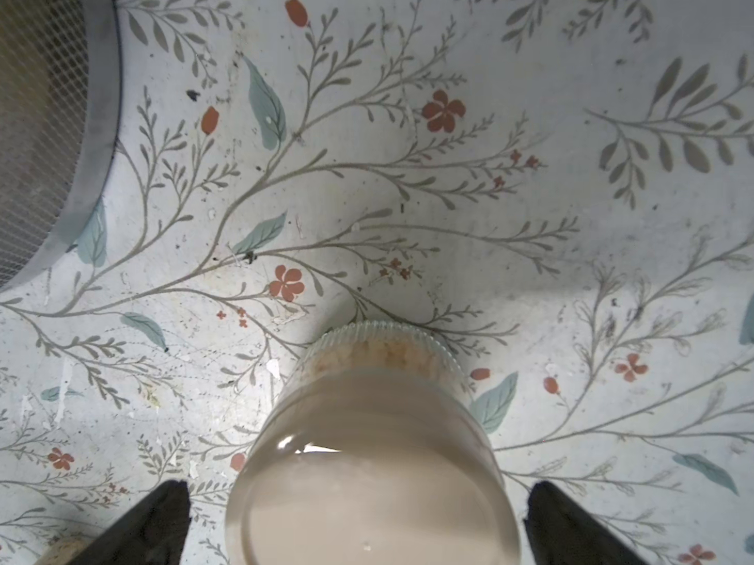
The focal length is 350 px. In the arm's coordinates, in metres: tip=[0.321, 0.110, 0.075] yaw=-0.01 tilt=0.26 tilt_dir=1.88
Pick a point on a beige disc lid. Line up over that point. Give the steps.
Beige disc lid: at (374, 525)
Spot straight below the gripper: (362, 502)
Error right in the picture ≈ 0.003 m
Error up in the picture ≈ -0.001 m
Picture right, in the arm's axes = (cos(yaw), sin(yaw)) = (cos(-0.01), sin(-0.01)) = (1.000, -0.010)
Picture up, in the arm's axes = (-sin(yaw), cos(yaw)) = (0.010, 1.000)
Move = error right × picture right + error up × picture up = 0.003 × (1.000, -0.010) + (-0.001) × (0.010, 1.000) = (0.003, -0.001) m
Target = tip + move = (0.321, 0.110) + (0.003, -0.001) = (0.324, 0.109) m
Distance to move = √(0.003² + (-0.001)²) = 0.003 m
Lined up before the move (within 0.02 m)? 0.003 < 0.02, so yes
